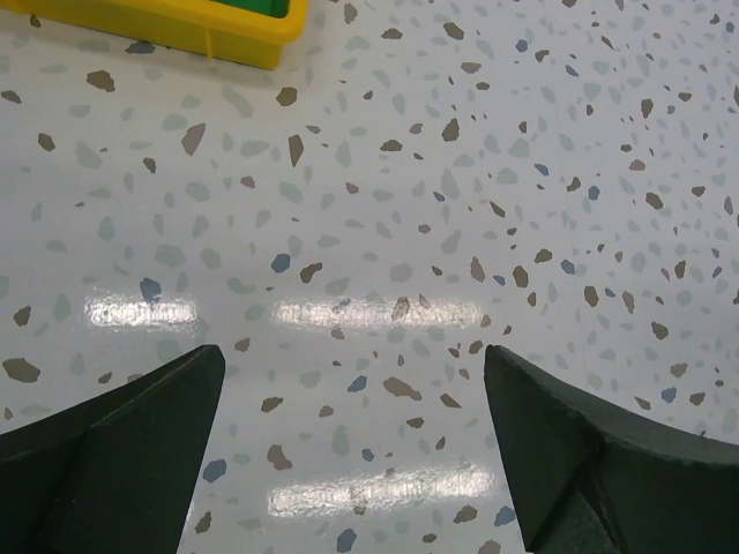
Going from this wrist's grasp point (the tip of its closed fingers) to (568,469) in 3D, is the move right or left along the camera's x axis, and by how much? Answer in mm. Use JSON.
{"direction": "right", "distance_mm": 45}

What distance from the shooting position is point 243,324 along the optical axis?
311mm

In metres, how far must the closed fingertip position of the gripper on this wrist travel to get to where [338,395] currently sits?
0.18

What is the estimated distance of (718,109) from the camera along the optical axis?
1.596 ft

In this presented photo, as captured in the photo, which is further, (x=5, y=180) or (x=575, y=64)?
(x=575, y=64)

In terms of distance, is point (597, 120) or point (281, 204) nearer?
point (281, 204)

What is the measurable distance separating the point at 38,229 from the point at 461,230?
11.85 inches

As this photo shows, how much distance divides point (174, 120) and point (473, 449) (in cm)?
32.9

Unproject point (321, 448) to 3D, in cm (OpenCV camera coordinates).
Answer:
(-3.8, 11.5, 30.9)

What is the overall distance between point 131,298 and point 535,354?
305mm

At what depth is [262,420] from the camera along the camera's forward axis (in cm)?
30.3

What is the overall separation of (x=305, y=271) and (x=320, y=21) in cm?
21.6

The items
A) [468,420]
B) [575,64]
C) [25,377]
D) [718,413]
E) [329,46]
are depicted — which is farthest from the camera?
[575,64]

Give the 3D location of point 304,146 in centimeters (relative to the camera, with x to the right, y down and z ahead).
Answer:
(-5.6, -10.5, 34.9)

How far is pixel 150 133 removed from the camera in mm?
320

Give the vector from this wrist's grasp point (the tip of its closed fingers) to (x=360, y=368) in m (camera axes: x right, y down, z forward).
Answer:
(-0.003, 0.039, 0.179)

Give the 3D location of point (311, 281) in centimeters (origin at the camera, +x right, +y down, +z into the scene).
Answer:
(-4.8, 0.0, 33.0)

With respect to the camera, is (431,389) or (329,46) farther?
(329,46)

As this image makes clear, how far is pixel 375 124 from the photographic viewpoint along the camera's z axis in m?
0.37

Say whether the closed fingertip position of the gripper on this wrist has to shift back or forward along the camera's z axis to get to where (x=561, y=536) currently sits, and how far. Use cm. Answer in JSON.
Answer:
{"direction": "back", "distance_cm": 5.9}

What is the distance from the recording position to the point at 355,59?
376mm

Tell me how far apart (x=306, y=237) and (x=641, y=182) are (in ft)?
1.09

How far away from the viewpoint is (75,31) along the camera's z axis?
320 mm

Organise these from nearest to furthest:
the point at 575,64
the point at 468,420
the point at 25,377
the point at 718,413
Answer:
the point at 25,377 < the point at 468,420 < the point at 718,413 < the point at 575,64

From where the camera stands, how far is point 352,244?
34.4 cm

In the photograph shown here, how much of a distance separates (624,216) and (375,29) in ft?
0.93

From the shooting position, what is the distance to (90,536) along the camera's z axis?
79mm
